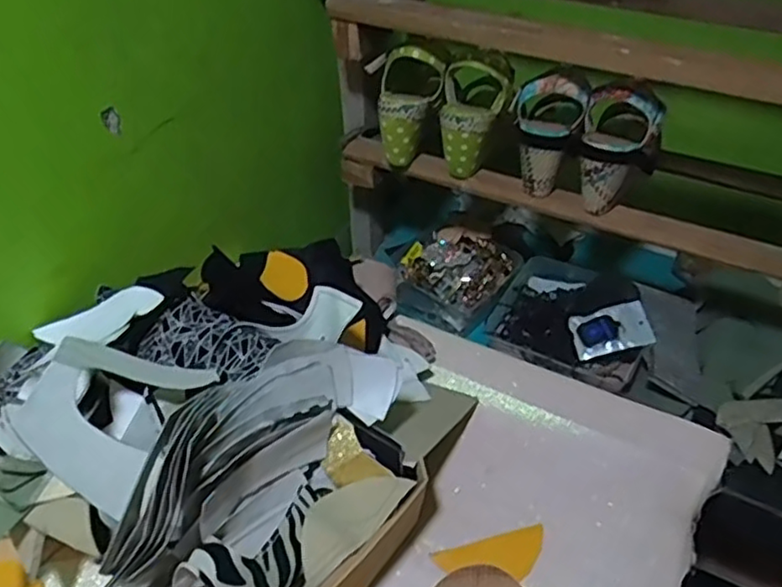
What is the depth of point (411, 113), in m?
0.776
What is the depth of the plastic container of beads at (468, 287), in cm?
99.6
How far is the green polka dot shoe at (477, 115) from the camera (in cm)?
79.3
